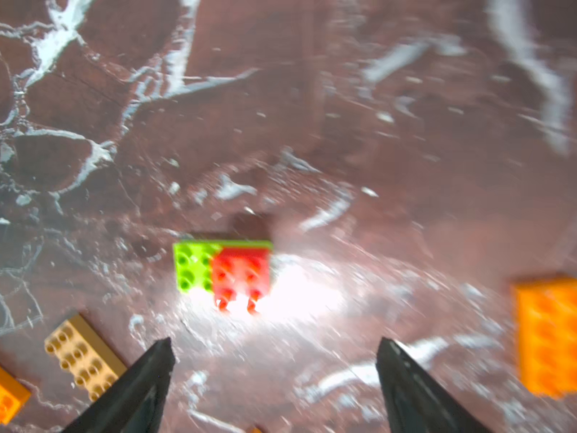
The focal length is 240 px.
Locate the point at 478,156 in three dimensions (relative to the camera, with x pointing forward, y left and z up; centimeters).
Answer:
(14.3, -10.6, 3.2)

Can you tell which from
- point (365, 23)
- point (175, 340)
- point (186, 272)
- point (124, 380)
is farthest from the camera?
point (175, 340)

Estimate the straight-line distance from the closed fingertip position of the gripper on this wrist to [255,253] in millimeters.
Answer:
56

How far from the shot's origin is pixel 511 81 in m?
0.134

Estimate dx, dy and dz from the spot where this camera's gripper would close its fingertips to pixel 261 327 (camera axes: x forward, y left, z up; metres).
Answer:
(0.079, 0.014, -0.025)

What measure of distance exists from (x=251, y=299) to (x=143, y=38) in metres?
0.157

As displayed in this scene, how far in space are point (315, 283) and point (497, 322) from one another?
11.6 centimetres

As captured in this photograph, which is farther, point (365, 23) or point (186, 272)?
point (186, 272)

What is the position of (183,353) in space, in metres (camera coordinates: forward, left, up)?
(0.184, 0.082, -0.098)

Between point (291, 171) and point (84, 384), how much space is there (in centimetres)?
21.9

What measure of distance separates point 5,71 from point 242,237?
0.187 metres

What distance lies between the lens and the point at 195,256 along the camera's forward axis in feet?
0.508

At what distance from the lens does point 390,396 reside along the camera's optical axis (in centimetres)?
8.9

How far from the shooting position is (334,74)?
138mm

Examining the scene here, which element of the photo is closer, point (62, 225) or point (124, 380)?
point (124, 380)

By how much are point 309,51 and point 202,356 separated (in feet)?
0.679

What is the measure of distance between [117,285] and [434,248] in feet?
0.726

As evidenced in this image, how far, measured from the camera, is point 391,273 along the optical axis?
0.161 metres

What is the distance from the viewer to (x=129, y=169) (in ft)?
0.512

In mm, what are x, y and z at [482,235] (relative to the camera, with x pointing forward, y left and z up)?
(152, -115, -10)

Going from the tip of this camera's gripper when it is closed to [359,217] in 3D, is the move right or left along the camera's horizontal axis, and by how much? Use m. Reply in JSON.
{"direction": "right", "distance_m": 0.049}

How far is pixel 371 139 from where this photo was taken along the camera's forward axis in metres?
0.144

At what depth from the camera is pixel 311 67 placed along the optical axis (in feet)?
0.451

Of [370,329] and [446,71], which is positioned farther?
[370,329]

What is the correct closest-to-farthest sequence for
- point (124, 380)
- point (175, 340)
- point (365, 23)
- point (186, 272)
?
point (124, 380)
point (365, 23)
point (186, 272)
point (175, 340)

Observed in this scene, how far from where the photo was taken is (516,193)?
0.146 metres

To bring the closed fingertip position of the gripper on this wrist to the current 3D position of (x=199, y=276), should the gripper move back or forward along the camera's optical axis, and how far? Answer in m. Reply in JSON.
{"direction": "forward", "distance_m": 0.061}
